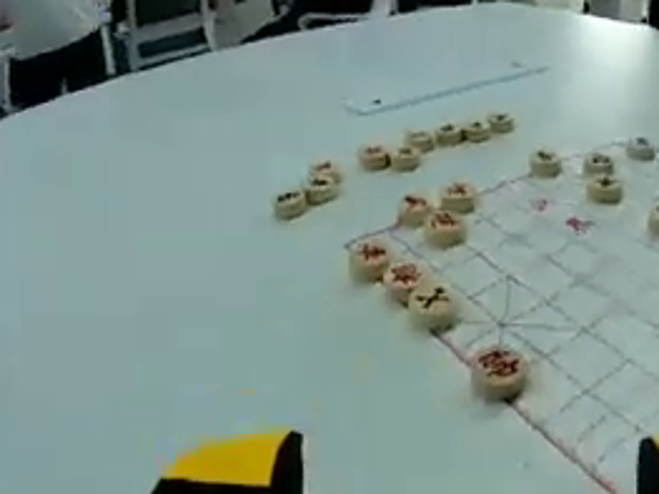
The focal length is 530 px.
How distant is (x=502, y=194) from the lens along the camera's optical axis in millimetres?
381

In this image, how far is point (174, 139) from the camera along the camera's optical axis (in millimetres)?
598

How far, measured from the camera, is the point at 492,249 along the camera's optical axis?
1.062 feet

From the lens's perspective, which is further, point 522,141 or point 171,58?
point 171,58

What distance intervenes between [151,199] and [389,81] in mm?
363

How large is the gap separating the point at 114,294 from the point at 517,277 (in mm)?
265

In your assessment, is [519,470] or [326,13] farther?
[326,13]

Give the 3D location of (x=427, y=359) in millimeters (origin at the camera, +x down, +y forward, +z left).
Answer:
(56, 255, -47)

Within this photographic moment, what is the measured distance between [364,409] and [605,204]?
23.8 cm

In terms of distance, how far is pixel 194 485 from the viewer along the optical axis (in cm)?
9.3

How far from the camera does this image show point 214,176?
1.599 ft

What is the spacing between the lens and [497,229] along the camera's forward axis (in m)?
0.342

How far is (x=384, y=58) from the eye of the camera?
785mm

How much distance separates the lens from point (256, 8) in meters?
2.780

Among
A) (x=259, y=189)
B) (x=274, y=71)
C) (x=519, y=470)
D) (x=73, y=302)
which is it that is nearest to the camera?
(x=519, y=470)

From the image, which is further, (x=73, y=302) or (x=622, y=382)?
(x=73, y=302)

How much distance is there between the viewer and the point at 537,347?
0.247 metres

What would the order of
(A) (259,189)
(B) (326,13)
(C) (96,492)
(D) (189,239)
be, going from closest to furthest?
(C) (96,492) → (D) (189,239) → (A) (259,189) → (B) (326,13)

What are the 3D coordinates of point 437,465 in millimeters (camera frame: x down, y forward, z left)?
(91, 203, -40)

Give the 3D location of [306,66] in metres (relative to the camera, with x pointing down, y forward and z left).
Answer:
(-0.282, 0.806, 0.043)

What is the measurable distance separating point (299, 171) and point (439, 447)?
0.306m

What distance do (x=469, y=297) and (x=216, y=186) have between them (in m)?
0.265

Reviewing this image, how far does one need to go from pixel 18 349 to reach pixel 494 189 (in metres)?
0.367
